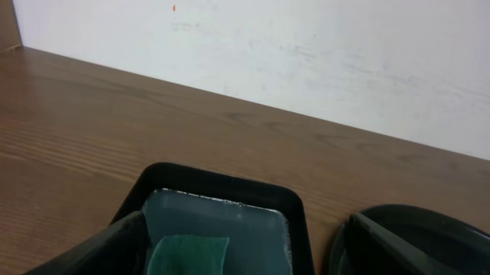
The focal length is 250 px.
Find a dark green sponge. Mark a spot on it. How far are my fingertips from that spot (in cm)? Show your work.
Where the fingertips would meet: at (244, 225), depth ≈ 9.5 cm
Dark green sponge: at (187, 255), depth ≈ 22.1 cm
Ahead = object depth − fingertip depth = 22.1 − 9.5 = 12.6 cm
Right of the fingertips ≈ -5.2 cm
Down from the fingertips ≈ 7.1 cm
Total distance = √(ahead² + right² + down²) = √(12.6² + (-5.2)² + 7.1²) = 15.4 cm
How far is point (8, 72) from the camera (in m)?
0.47
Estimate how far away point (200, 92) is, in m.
0.59
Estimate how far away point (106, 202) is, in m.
0.28
